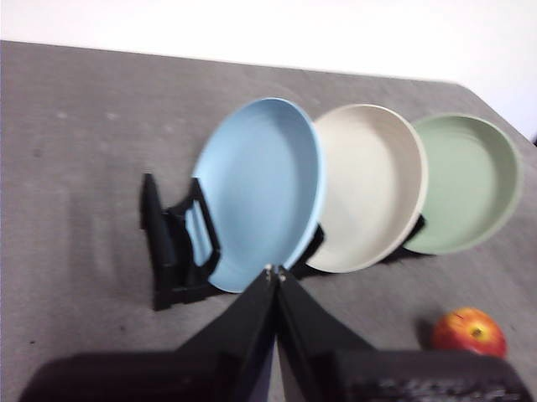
Which way should the cream-white plate at (369,185) slide to get closer to the centre of the photo, right or left? -> Left
Hand placement for shoving the dark red apple away from the gripper: right or left side of it, from the camera's view? -> Left
